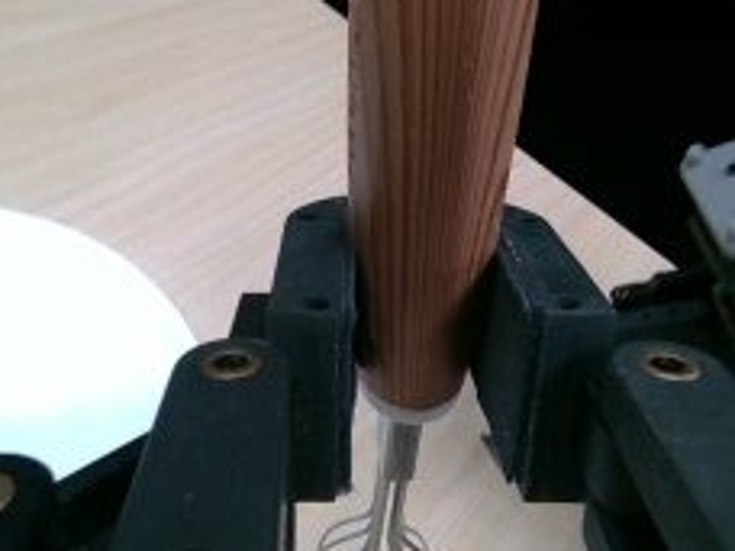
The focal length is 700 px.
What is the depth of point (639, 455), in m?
0.067
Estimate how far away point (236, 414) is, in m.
0.067
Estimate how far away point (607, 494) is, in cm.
7.8
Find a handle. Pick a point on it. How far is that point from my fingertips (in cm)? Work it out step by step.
Where the fingertips would meet: pixel (429, 274), depth ≈ 11.2 cm
Handle: pixel (443, 117), depth ≈ 8.0 cm
Ahead = object depth − fingertip depth = 8.0 − 11.2 = -3.2 cm
Right of the fingertips ≈ -0.1 cm
Down from the fingertips ≈ -1.8 cm
Distance = √(ahead² + right² + down²) = √((-3.2)² + (-0.1)² + (-1.8)²) = 3.7 cm
